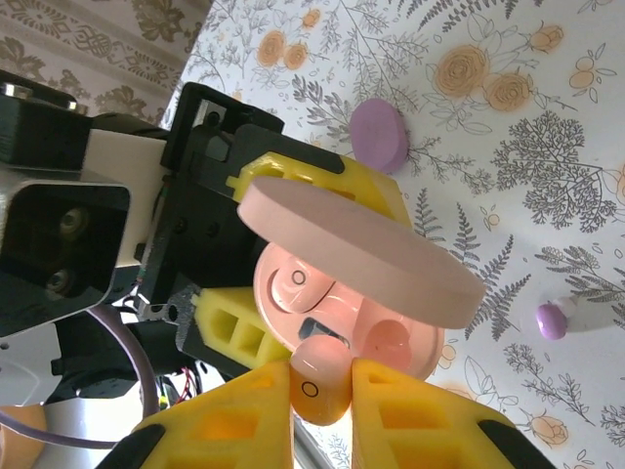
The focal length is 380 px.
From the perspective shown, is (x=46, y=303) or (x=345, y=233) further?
(x=46, y=303)

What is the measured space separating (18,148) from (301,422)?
323mm

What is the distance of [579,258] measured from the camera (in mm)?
233

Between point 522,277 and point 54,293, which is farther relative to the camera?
point 522,277

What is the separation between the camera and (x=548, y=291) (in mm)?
241

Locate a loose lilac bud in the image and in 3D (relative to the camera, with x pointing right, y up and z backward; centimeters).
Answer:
(552,320), at (14.2, -5.2, -22.7)

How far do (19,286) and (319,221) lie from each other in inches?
2.99

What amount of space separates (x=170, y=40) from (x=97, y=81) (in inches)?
4.72

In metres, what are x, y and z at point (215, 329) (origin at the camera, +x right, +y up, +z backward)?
(-0.035, -0.033, -0.133)

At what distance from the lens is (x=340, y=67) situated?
14.00 inches

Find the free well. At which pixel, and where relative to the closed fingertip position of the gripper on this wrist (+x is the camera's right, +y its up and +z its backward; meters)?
[391,344], offset (0.019, 0.006, -0.011)

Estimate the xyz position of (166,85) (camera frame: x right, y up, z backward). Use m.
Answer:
(-0.232, 0.231, -0.590)

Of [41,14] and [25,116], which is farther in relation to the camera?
[41,14]

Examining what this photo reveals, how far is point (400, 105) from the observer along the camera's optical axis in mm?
315

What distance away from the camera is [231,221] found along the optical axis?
0.156 metres

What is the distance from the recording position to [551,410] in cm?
23.4

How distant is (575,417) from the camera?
0.227m

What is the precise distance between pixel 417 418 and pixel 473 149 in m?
0.246

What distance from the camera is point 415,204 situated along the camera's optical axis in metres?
0.300
